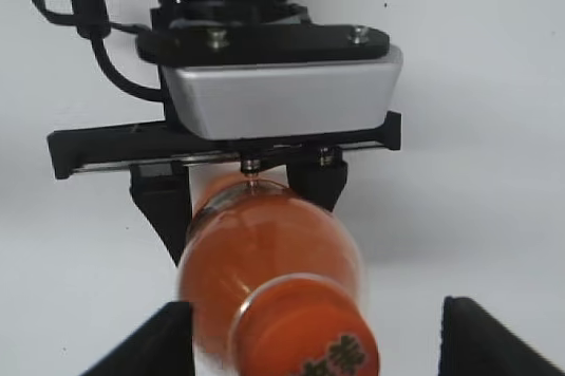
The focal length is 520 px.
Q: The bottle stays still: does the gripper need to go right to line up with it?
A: no
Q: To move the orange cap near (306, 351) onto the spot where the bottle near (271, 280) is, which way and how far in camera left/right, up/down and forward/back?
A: left by 0.9cm, up by 1.3cm and forward by 1.6cm
